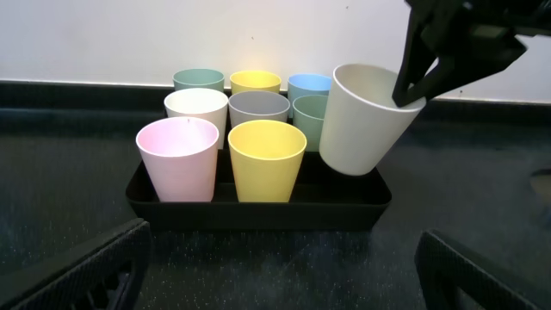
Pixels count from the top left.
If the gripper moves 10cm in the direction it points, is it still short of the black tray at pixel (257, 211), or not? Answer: yes
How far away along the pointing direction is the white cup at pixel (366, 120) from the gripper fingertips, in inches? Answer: approx. 5.4in
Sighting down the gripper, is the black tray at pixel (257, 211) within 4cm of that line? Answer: no
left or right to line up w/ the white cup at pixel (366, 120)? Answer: right
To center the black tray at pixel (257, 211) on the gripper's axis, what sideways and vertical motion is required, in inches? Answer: left 0.8in and down 3.6in
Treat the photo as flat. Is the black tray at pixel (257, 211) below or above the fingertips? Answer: above
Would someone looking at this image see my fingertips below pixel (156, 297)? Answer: no
